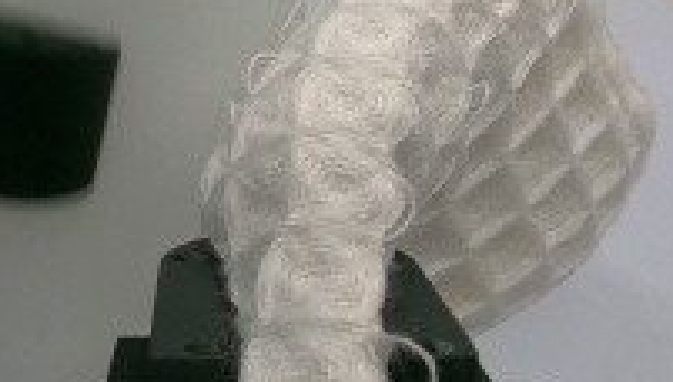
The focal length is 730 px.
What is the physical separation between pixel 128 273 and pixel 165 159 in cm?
2.7

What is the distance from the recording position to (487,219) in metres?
0.148

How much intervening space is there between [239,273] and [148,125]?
0.051 metres

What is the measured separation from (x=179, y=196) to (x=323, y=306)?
0.235ft

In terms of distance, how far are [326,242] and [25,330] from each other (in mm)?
97

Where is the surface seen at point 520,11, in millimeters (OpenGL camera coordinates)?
(27, 27, -119)

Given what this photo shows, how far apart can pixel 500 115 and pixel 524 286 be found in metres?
0.054

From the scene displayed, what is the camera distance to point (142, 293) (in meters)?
0.149

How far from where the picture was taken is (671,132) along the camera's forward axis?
30.5 centimetres

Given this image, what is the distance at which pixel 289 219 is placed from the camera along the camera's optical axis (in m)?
0.083

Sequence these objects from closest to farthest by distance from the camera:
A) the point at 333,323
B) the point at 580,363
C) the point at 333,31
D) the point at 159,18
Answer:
the point at 333,323 < the point at 333,31 < the point at 159,18 < the point at 580,363

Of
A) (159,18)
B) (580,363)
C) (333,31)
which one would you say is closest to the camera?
(333,31)

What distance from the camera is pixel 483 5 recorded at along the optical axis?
10.9cm

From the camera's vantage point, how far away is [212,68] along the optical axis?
131mm

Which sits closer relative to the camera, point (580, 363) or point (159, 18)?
point (159, 18)

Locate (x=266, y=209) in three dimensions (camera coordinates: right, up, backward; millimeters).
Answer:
(-9, -2, -89)

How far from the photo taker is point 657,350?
0.214 metres

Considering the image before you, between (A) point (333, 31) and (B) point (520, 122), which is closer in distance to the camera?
(A) point (333, 31)

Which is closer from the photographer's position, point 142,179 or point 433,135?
point 433,135

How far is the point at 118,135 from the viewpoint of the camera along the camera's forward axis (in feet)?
0.422

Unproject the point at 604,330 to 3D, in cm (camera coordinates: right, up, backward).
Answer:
(7.5, -4.0, -21.8)

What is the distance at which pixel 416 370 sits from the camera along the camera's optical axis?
80 millimetres
